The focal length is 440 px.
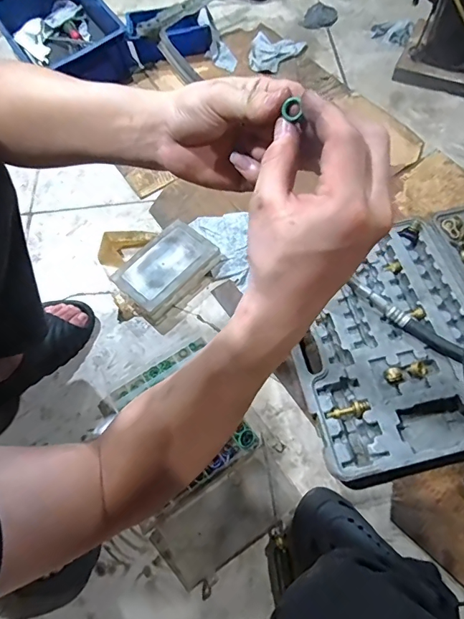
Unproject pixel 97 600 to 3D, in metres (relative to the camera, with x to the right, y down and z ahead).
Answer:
(-0.200, 0.431, 0.659)

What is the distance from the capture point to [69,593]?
66.3 cm

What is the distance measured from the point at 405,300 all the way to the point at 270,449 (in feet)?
1.238

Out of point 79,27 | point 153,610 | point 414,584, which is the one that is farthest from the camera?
point 79,27

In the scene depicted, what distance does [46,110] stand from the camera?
0.382 meters

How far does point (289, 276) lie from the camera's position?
0.261 metres

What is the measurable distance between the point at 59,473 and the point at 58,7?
156.5cm

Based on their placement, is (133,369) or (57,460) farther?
(133,369)

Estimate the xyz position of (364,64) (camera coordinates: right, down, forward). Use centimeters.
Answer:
(37.5, -69.4, 121.0)

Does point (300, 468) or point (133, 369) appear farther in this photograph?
point (133, 369)

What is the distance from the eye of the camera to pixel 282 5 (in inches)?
55.46

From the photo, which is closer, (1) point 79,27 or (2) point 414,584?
(2) point 414,584

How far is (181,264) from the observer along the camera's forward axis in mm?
875

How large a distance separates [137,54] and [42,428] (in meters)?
1.069

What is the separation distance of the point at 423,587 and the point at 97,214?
92.3 cm

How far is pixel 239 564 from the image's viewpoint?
0.667 metres

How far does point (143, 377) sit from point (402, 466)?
46.3 cm

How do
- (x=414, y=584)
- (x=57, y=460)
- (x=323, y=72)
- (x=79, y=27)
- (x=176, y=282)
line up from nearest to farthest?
(x=57, y=460), (x=414, y=584), (x=176, y=282), (x=323, y=72), (x=79, y=27)

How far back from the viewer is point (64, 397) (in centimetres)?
80.6

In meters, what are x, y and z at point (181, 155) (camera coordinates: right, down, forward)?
(-0.040, -0.122, 0.341)

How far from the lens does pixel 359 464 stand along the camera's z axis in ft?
2.303

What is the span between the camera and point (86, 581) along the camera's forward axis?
0.669 m

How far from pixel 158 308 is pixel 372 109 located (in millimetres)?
783
